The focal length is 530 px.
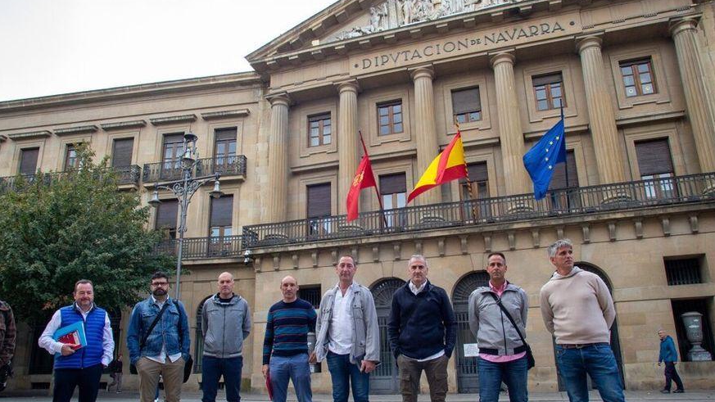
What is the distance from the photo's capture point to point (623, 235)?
1671 centimetres

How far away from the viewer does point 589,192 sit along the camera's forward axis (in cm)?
1806

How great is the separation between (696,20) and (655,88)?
2.60 m

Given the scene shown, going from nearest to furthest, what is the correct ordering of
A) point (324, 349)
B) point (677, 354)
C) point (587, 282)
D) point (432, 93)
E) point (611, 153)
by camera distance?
point (587, 282), point (324, 349), point (677, 354), point (611, 153), point (432, 93)

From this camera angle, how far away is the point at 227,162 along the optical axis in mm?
25021

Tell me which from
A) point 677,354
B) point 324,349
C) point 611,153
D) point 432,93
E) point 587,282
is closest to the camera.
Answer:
point 587,282

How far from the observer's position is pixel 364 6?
23946mm

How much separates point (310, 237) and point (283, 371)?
14344 millimetres

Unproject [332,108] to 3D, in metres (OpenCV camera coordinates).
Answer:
(-1.16, -4.19, 24.25)

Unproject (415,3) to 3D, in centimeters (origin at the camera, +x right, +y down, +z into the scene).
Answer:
(251, -849, 2322)

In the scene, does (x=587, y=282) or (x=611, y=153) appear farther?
(x=611, y=153)

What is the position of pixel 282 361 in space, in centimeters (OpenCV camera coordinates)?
(-84, 180, 584)

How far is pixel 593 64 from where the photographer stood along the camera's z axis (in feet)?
65.8

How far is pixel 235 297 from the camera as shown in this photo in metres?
6.58

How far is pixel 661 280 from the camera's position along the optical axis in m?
16.1

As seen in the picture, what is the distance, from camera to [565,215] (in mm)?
17075

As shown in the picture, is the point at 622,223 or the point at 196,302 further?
the point at 196,302

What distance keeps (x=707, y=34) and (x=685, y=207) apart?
7.86 m

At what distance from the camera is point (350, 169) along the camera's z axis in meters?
21.8

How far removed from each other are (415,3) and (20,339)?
22676 millimetres

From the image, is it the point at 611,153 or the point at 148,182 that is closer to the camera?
the point at 611,153

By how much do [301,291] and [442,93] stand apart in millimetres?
10139

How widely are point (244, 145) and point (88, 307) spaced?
19.8 metres
